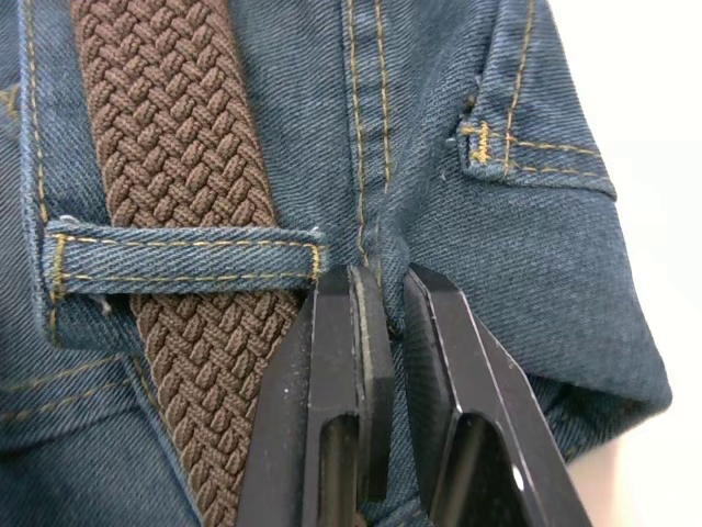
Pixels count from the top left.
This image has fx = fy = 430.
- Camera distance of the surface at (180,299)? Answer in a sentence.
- It's roughly 9.0 cm from the lens.
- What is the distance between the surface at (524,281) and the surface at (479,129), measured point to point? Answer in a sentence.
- They're about 3.7 cm apart.
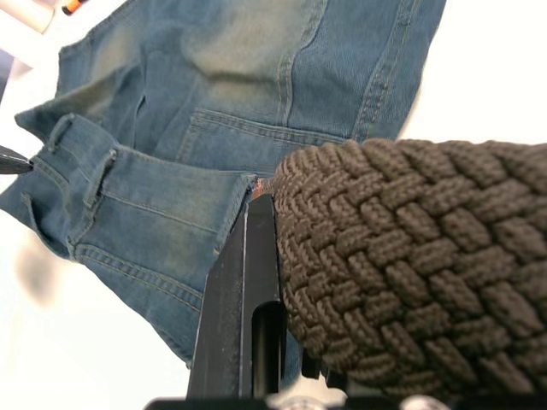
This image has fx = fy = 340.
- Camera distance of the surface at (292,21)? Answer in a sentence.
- It's roughly 26.1 cm from the lens.
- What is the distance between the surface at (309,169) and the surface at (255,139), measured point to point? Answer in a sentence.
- They're about 17.3 cm apart.
